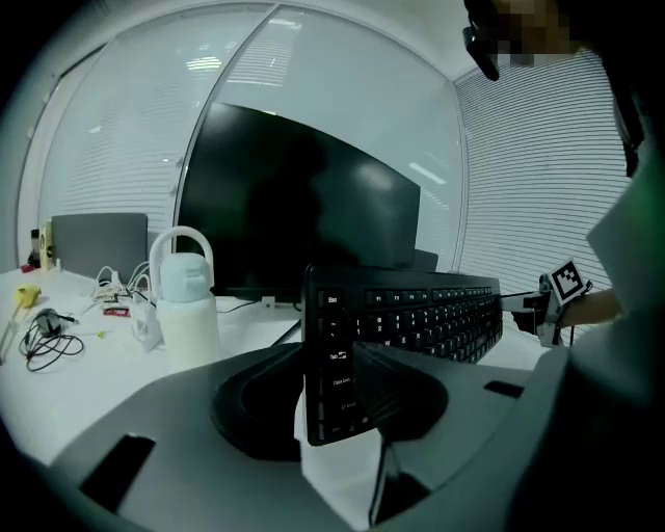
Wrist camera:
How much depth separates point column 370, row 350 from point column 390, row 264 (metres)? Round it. 0.35
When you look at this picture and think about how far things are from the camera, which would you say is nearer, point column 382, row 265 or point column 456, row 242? point column 382, row 265
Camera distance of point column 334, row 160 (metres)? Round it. 0.30
